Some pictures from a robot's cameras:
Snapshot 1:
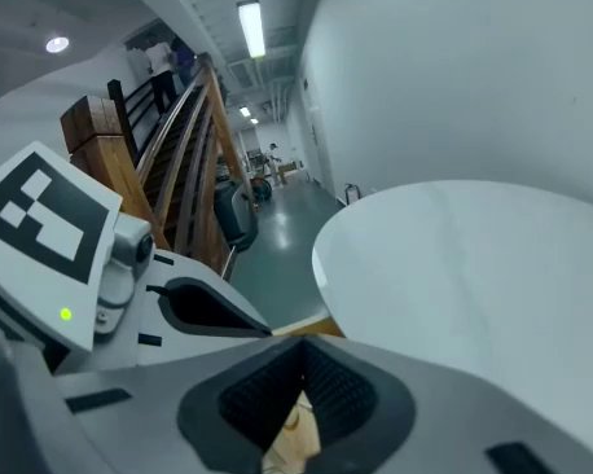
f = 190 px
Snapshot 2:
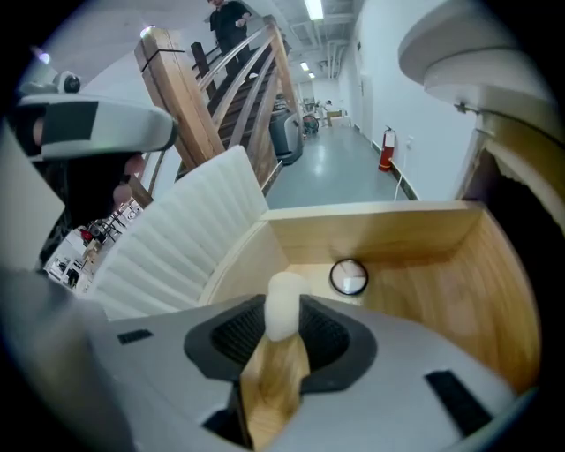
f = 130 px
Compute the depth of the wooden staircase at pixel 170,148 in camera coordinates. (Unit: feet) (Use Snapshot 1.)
Estimated at 6.4 ft.
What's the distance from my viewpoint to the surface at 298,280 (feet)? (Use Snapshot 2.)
Around 0.4 ft.
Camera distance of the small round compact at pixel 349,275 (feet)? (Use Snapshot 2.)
0.5 ft, roughly.
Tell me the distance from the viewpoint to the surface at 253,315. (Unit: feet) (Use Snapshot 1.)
Roughly 0.5 ft from the viewpoint.
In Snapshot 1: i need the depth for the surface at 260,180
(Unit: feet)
12.0 ft.
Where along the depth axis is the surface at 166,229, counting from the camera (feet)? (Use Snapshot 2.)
Roughly 0.2 ft.
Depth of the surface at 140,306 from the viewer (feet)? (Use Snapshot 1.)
Depth: 0.3 ft.
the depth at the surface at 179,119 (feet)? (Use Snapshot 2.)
Estimated at 1.2 ft.
